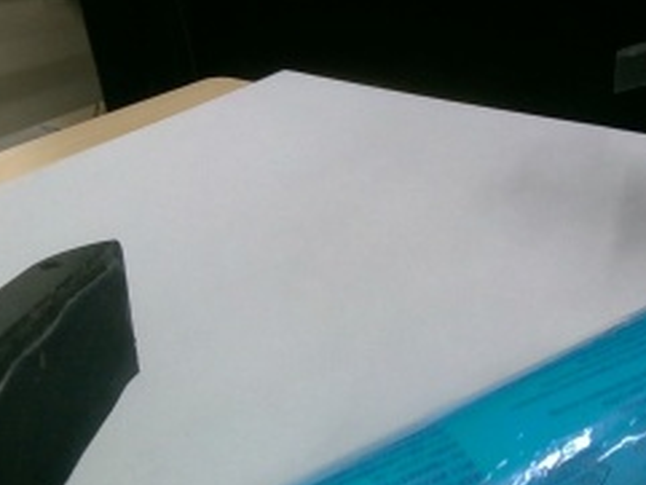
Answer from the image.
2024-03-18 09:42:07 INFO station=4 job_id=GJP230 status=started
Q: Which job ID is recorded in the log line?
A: The job ID recorded in the log line is GJP230.
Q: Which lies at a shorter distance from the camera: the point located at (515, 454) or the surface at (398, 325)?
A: point located at (515, 454)
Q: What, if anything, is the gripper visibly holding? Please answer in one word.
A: Nothing
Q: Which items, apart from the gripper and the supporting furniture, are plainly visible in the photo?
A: White sheet, glossy blue printed item
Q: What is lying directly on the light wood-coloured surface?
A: A white sheet is lying on the light wood-coloured surface.
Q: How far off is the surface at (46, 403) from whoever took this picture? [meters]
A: 0.069
